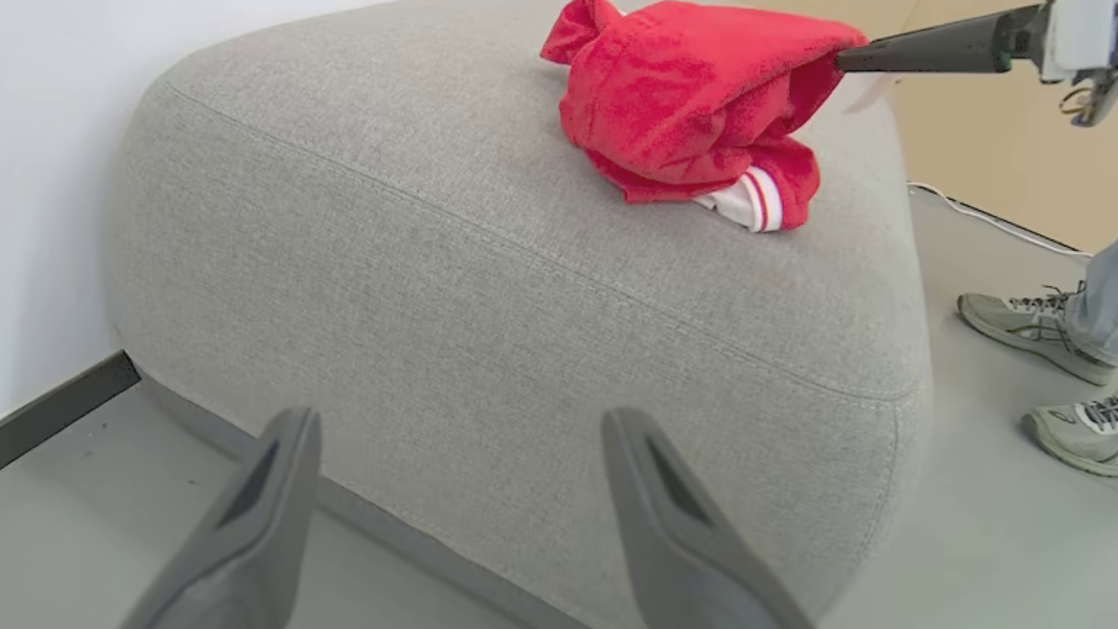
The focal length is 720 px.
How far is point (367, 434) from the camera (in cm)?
44.7
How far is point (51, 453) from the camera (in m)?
0.578
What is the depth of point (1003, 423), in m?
0.955
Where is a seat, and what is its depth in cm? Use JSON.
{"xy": [491, 263], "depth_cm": 38.9}
